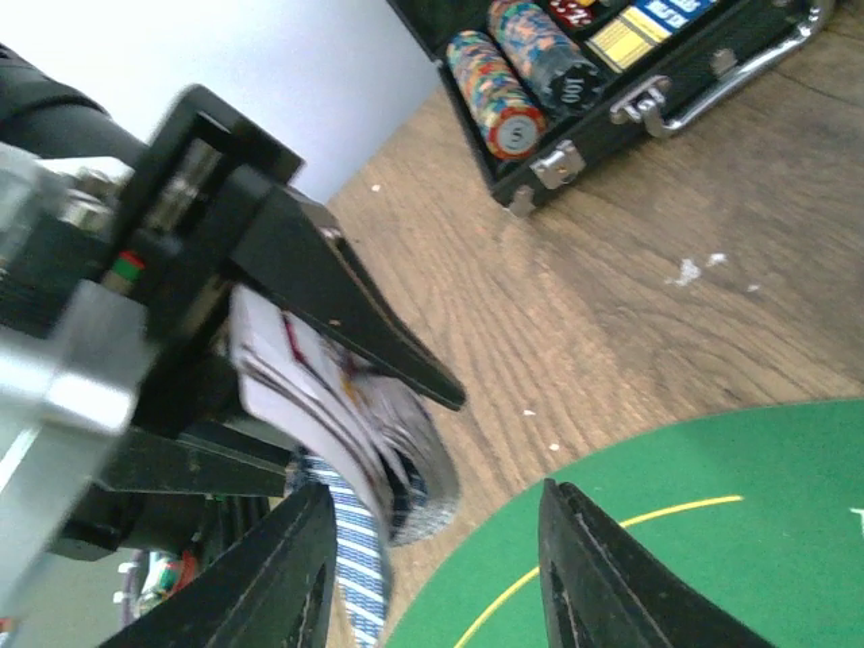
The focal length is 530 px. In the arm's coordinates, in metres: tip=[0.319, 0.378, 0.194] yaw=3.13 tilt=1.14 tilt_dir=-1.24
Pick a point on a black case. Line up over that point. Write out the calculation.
Black case: pixel (739, 39)
Where the gripper would land: (691, 605)
Error right in the picture ≈ 0.102 m
Error up in the picture ≈ 0.268 m
Picture right, in the arm's axes = (cos(yaw), sin(yaw)) = (cos(3.13), sin(3.13)) = (-1.000, 0.012)
Picture up, in the arm's axes = (-sin(yaw), cos(yaw)) = (-0.012, -1.000)
Move = error right × picture right + error up × picture up = 0.102 × (-1.000, 0.012) + 0.268 × (-0.012, -1.000) = (-0.105, -0.267) m
Goal = tip + move = (0.319, 0.378) + (-0.105, -0.267) = (0.214, 0.111) m
Distance to move = √((-0.105)² + (-0.267)²) = 0.287 m
Already lined up (within 0.02 m)? 0.287 ≥ 0.02, so no
